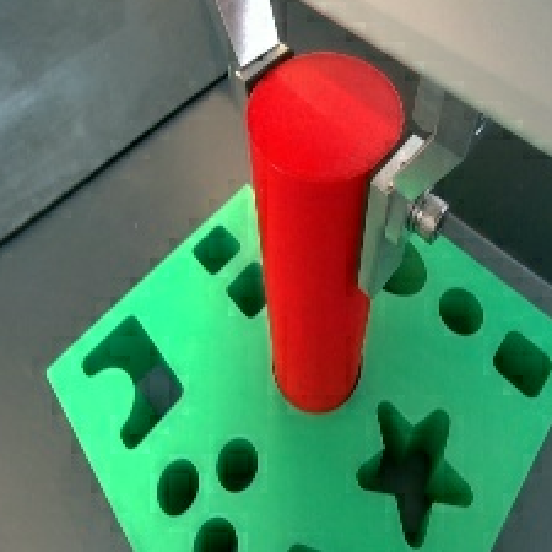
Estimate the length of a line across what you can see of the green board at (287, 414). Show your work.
True size ≈ 24.6 cm
Endpoints: (99, 323), (503, 519)
Size in pixels = √((503 - 99)² + (519 - 323)²) = 449 px
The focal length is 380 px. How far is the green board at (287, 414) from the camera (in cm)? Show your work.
Depth = focal length · true size / size in pixels = 380 · 24.6 / 449 = 20.8 cm
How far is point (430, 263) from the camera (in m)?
0.252
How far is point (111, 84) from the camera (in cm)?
39.9
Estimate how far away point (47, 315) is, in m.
0.317
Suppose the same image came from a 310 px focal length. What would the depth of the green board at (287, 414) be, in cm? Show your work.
Depth = focal length · true size / size in pixels = 310 · 24.6 / 449 = 17.0 cm
